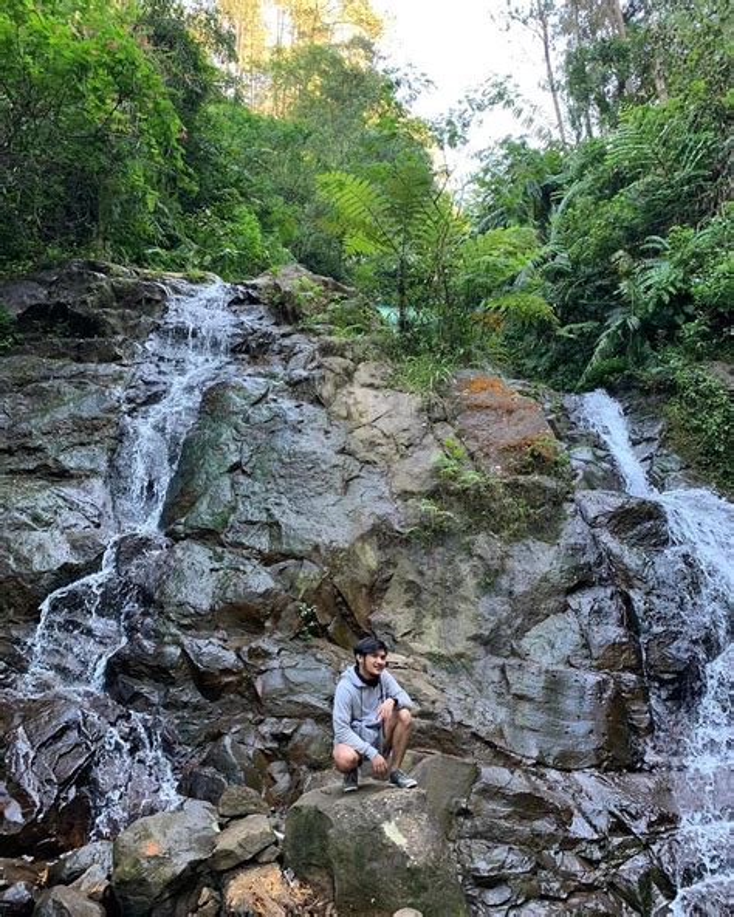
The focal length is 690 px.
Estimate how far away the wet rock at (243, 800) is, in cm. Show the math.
Opposite edges: (217, 811), (267, 804)
True span: about 35.9 cm
Span in pixels = sqrt((267 - 217)^2 + (811 - 804)^2) = 50 px
Distance from the camera = focal length * true span / span in pixels = 690 * 35.9 / 50 = 495.4 cm
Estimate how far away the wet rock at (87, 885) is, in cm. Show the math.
Opposite edges: (100, 864), (82, 893)
True span: about 21.8 cm
Span in pixels = sqrt((100 - 82)^2 + (893 - 864)^2) = 34 px
Distance from the camera = focal length * true span / span in pixels = 690 * 21.8 / 34 = 442.4 cm
